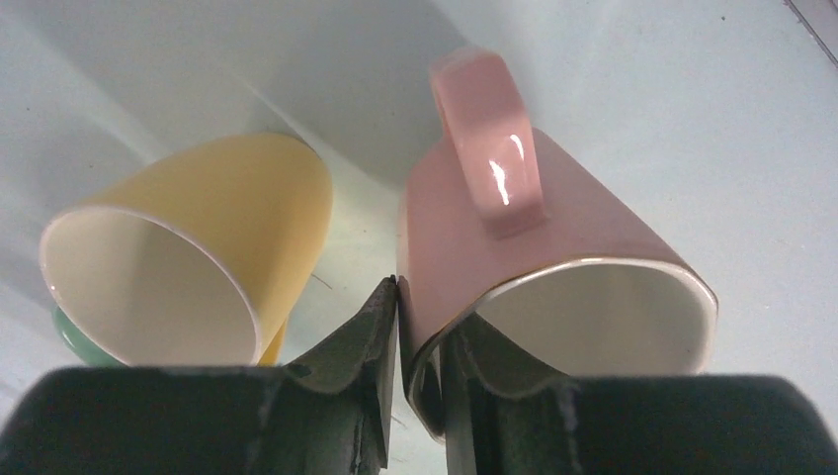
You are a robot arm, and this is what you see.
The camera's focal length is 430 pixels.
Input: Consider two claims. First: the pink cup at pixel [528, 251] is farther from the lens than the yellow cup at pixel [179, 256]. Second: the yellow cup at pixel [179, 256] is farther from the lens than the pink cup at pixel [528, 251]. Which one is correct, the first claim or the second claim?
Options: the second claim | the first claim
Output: the second claim
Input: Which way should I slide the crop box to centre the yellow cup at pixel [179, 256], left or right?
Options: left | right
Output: left
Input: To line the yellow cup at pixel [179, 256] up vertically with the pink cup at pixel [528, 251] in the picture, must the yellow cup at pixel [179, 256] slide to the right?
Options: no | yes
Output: yes
